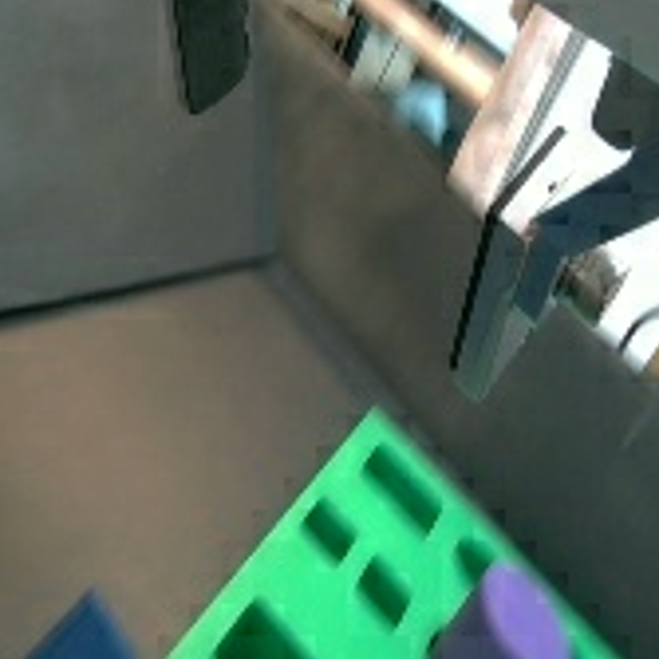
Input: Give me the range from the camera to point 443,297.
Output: 0.542 meters
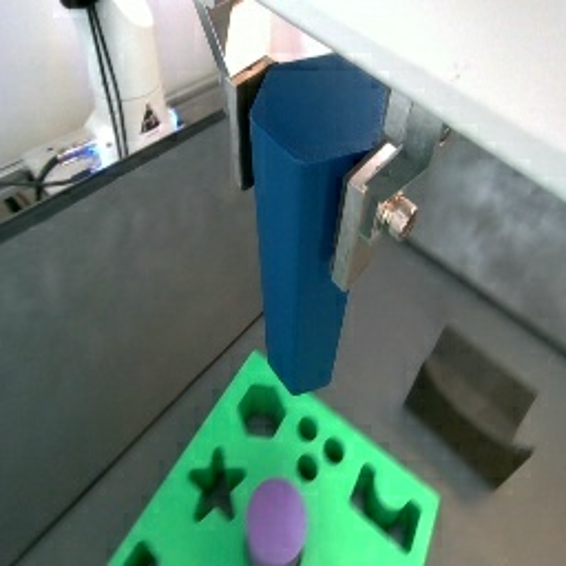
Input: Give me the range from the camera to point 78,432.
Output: 0.369 meters
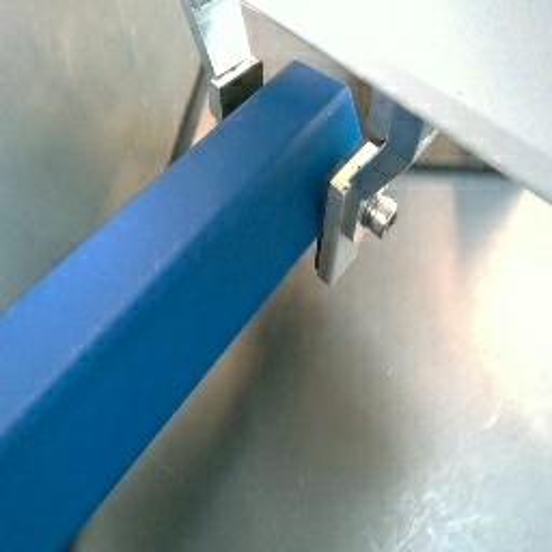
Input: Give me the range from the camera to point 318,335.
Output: 0.167 meters
